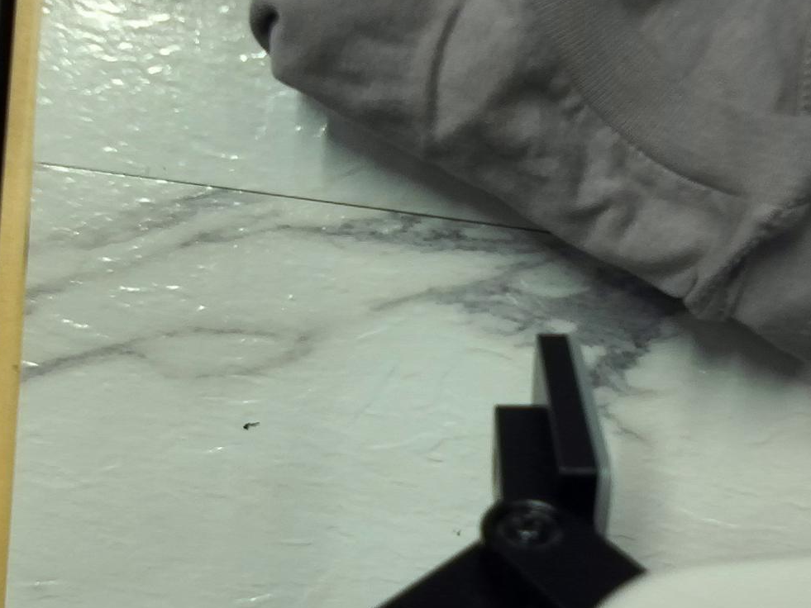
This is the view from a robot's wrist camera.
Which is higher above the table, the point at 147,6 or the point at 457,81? the point at 457,81
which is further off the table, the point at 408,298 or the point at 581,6 the point at 581,6
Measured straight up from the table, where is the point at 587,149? 2.7 cm
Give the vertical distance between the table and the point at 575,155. 2.8 cm
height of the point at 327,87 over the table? 3.2 cm
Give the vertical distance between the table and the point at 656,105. 3.0 cm
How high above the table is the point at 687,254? 3.2 cm
